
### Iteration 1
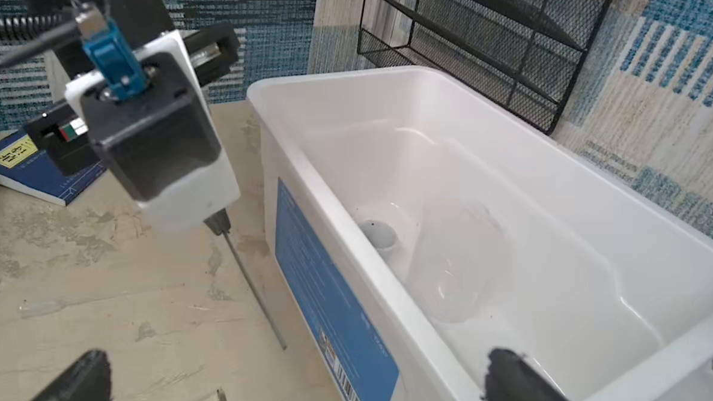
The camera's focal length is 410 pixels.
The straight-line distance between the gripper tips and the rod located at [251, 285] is 33 cm.
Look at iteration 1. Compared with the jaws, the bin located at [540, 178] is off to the right.

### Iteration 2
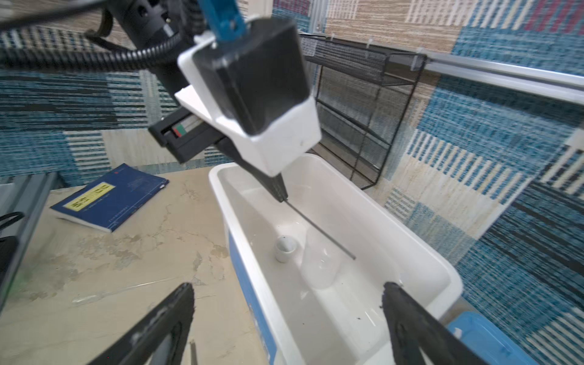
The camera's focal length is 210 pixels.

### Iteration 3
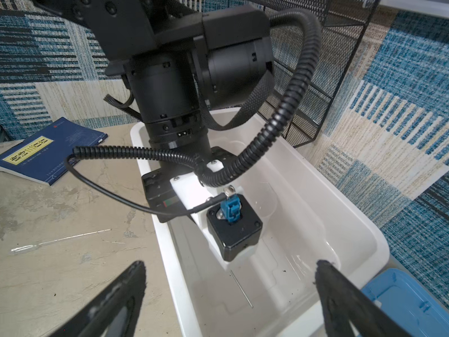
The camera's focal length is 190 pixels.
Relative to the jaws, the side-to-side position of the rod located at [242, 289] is 2 cm right.
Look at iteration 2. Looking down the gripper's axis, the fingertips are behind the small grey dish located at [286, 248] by 27 cm.

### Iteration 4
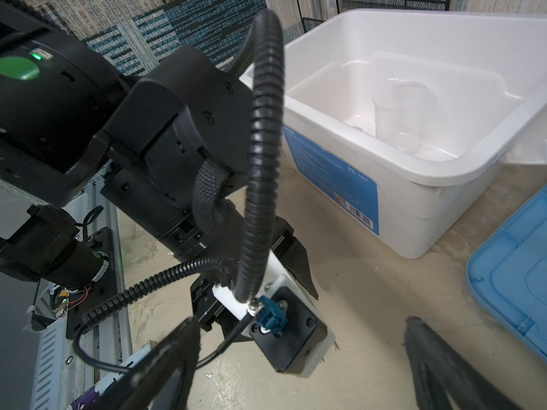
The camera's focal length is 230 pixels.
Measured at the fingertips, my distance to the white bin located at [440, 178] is 12 cm.

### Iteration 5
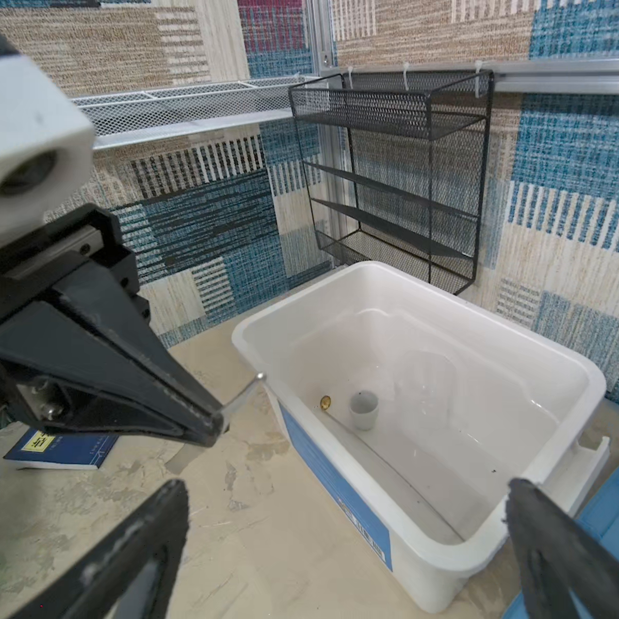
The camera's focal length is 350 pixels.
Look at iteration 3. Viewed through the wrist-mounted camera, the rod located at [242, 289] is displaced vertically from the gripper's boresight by 23 cm down.
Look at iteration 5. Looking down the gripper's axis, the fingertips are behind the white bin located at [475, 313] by 29 cm.
